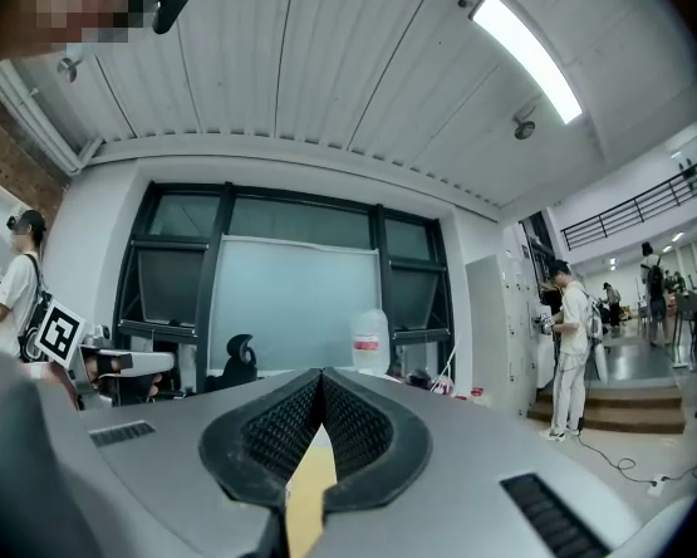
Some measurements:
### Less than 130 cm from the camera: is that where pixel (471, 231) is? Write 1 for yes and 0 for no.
0

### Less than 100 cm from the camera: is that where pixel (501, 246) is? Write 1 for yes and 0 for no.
0

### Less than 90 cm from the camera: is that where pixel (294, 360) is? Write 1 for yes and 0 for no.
0

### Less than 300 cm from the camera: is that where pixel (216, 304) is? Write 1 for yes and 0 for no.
1

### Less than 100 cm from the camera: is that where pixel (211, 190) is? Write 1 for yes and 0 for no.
0

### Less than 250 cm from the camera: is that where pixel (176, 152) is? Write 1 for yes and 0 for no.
1

